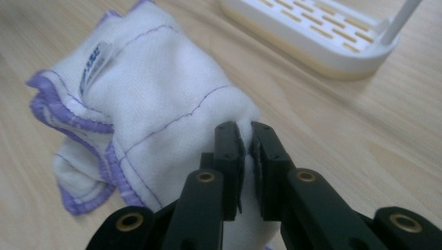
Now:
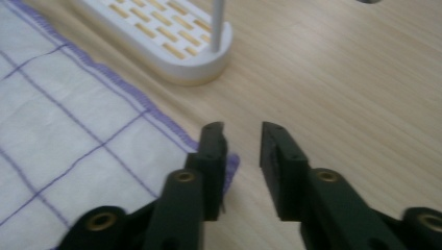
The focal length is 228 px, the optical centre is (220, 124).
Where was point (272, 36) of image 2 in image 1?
[425, 34]
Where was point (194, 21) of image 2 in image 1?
[345, 20]
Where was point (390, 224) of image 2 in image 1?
on the gripper
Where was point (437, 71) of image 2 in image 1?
out of view
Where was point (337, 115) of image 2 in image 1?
out of view
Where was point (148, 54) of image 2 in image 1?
[314, 49]
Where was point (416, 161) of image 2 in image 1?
out of view
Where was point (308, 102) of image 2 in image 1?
out of view
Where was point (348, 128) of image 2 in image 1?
out of view
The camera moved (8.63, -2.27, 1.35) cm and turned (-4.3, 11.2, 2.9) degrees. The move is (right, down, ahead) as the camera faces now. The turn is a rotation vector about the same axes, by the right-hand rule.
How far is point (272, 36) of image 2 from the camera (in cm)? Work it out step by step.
In image 1: (425, 34)
Lens distortion: small
With the camera's turn undone = (425, 34) rotated by (4.3, -11.2, -2.9) degrees = (356, 19)
Disparity in x = 356 - 272 = 84 px
Pixels from centre = 356 - 220 = 136 px
Depth = (focal length * move right - pixels from centre * move ahead) / disparity = (228 * 8.63 - 136 * 1.35) / 84 = (1967.64 - 183.6) / 84 = 1784.04 / 84 = 21.2 cm
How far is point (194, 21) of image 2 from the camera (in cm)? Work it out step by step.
In image 1: (345, 20)
Lens distortion: small
With the camera's turn undone = (345, 20) rotated by (4.3, -11.2, -2.9) degrees = (290, 3)
Disparity in x = 290 - 194 = 96 px
Pixels from centre = 290 - 220 = 70 px
Depth = (focal length * move right - pixels from centre * move ahead) / disparity = (228 * 8.63 - 70 * 1.35) / 96 = (1967.64 - 94.5) / 96 = 1873.14 / 96 = 19.5 cm
